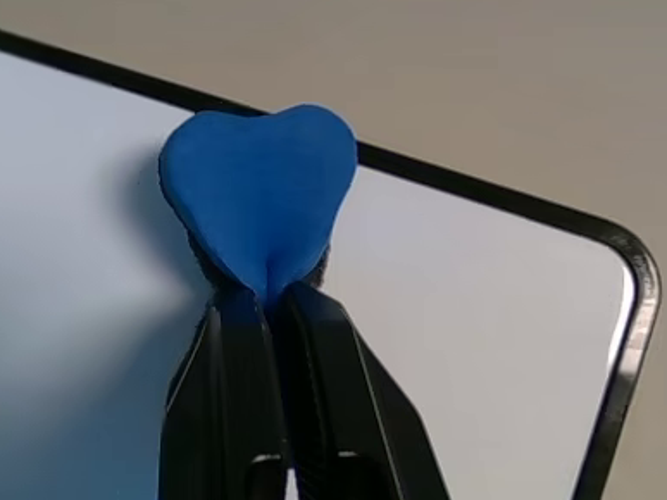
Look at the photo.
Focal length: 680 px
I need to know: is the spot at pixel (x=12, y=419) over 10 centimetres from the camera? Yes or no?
Yes
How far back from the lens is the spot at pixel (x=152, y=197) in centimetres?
16.8
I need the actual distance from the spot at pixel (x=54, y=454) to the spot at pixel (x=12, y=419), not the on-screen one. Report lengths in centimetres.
1.3
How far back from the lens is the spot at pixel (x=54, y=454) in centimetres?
15.6
